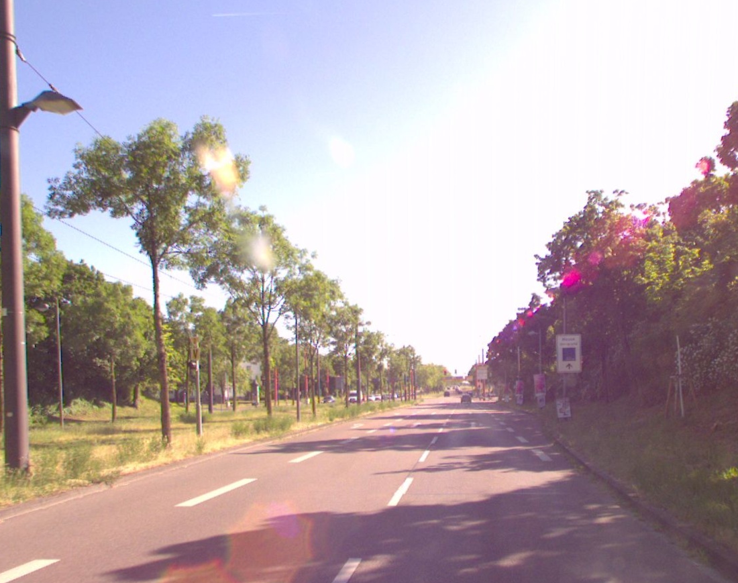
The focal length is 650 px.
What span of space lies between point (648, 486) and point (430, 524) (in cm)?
351

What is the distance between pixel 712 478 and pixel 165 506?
783 centimetres

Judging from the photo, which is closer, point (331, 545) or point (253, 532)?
point (331, 545)

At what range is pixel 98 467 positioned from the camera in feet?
37.2

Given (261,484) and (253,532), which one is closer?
(253,532)

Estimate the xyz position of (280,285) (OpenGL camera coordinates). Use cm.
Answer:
(-328, 13, -2595)

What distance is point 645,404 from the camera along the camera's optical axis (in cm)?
2306

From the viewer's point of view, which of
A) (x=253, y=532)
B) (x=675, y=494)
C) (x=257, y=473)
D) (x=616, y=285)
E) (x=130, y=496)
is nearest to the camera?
(x=253, y=532)

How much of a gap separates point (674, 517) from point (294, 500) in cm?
530

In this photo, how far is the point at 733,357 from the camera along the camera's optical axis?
1719 centimetres

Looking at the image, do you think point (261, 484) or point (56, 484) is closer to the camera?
point (56, 484)

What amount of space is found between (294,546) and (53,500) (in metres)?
5.02

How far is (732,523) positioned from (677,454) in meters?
6.14

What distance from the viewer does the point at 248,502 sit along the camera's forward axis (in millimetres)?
9351

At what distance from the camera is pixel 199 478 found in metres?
12.0

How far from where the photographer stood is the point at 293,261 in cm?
2759

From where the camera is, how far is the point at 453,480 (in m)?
11.2

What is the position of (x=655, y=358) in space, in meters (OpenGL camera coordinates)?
(11.56, -2.62, -24.93)

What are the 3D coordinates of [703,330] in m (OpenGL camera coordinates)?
(10.96, -1.21, -20.23)

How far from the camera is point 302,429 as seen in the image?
87.6 feet

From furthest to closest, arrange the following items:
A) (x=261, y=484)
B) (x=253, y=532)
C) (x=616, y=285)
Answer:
(x=616, y=285) → (x=261, y=484) → (x=253, y=532)

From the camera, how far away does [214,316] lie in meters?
46.9

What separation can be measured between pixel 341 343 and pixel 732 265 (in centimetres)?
2926
